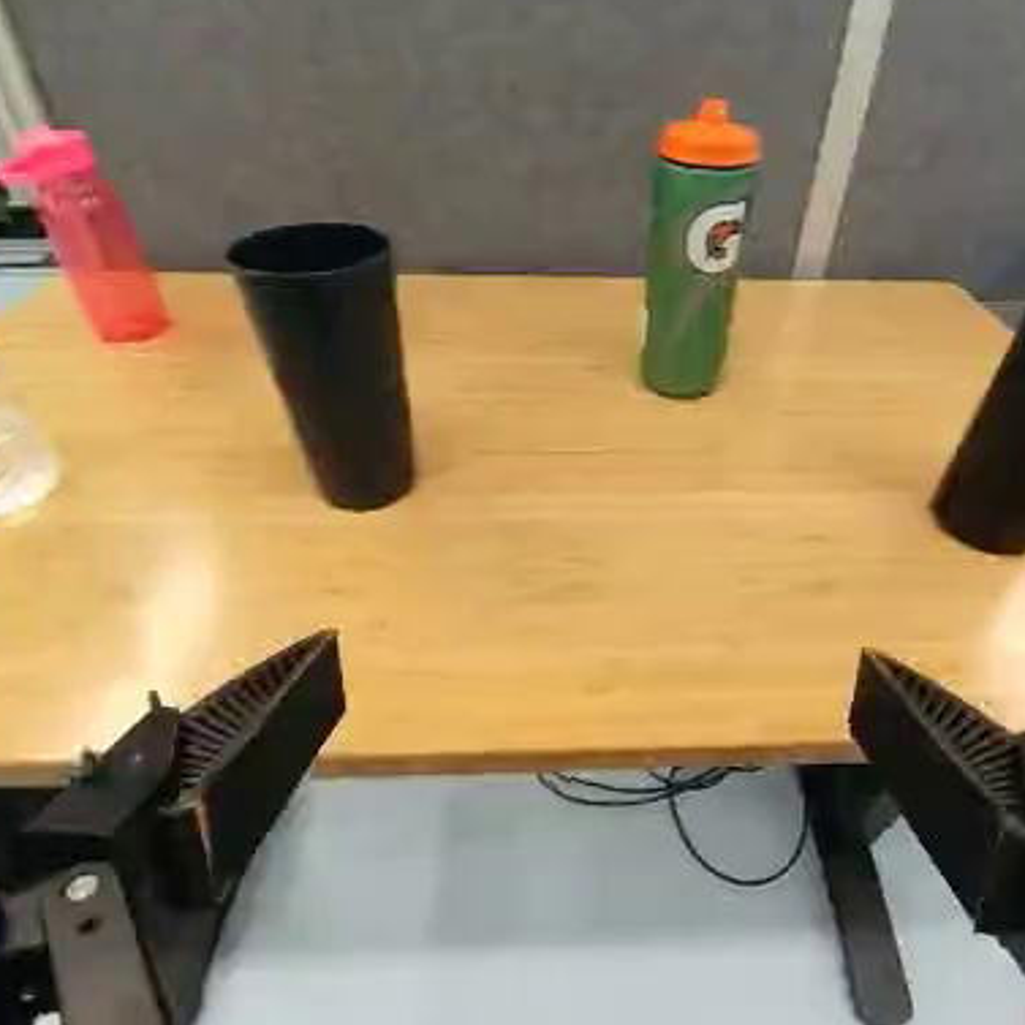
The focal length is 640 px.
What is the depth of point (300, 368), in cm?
36.2
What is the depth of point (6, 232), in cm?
234.0
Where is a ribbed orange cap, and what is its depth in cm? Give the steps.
Pixel: (700, 142)
Edge pixels: (662, 133), (754, 133)
Apparent size = 754 - 662 = 92 px
Physical size ≈ 6.5 cm
Depth = focal length * physical size / apparent size = 640 * 6.5 / 92 = 45.2 cm
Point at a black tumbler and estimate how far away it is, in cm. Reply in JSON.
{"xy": [314, 281], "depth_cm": 32.6}
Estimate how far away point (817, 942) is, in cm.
86.3
